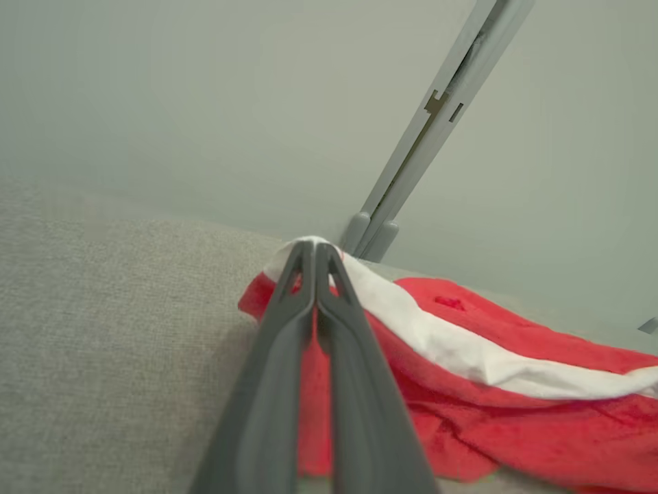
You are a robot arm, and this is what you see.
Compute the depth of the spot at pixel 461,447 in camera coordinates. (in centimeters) Close to 20.7 centimeters.
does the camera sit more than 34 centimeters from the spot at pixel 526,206 Yes.
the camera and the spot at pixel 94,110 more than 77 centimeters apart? No.
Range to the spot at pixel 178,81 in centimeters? 49.3 centimeters.
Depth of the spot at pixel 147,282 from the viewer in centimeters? The camera is 19.6 centimeters from the spot at pixel 147,282.
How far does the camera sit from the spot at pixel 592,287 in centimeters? Roughly 96.9 centimeters from the viewpoint.
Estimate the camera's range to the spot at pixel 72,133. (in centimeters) I'd estimate 50.9 centimeters.
